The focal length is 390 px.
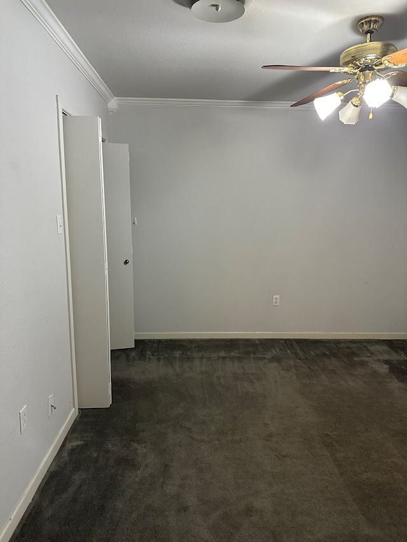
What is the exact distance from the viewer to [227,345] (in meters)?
4.14

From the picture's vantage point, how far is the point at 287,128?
4.04 m

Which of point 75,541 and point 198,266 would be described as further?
point 198,266

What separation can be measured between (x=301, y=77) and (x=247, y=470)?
2.90 m

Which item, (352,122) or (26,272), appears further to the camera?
(352,122)

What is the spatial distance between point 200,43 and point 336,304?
2.97m

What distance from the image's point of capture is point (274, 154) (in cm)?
407

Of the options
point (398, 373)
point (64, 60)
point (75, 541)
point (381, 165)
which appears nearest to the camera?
point (75, 541)

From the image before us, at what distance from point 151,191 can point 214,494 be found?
2.91 metres

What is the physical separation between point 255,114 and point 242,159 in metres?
0.48

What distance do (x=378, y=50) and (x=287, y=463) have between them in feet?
7.81

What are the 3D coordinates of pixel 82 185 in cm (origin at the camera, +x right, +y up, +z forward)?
(-81, 57, 261)

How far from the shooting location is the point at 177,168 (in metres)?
4.04

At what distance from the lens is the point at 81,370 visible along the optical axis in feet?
9.14

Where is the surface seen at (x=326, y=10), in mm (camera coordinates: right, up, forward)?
(655, 1388, 2078)

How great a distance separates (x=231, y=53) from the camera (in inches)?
106

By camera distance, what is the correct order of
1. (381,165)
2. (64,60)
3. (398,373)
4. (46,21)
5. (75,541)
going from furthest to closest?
1. (381,165)
2. (398,373)
3. (64,60)
4. (46,21)
5. (75,541)

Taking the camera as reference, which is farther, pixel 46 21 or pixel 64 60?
pixel 64 60

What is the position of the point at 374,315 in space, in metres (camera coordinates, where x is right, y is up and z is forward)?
(1.89, -0.49, 4.33)

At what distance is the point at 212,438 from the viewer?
8.23 ft

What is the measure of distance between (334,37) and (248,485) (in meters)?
2.69

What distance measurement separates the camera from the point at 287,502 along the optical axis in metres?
1.99

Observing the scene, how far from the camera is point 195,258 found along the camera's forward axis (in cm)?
420
